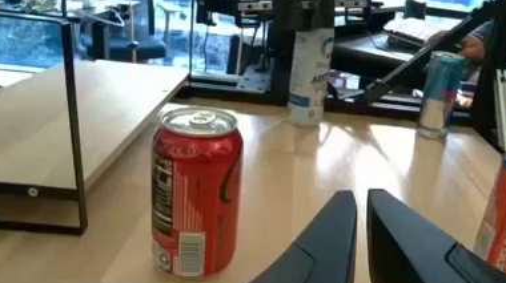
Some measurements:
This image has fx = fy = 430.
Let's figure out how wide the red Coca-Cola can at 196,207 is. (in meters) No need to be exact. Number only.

0.06

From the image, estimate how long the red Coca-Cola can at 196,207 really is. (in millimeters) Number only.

129

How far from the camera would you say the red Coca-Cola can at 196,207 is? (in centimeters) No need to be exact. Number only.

30

